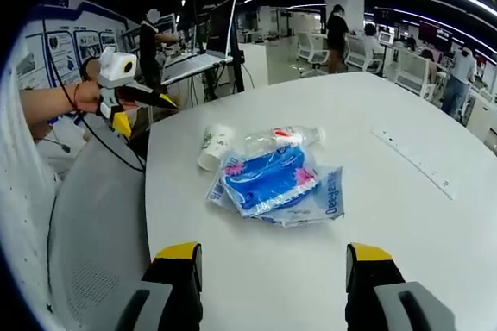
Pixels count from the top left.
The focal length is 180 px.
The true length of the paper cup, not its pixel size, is ninety-nine millimetres.
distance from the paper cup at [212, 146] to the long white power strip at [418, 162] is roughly four hundred seventy-nine millimetres
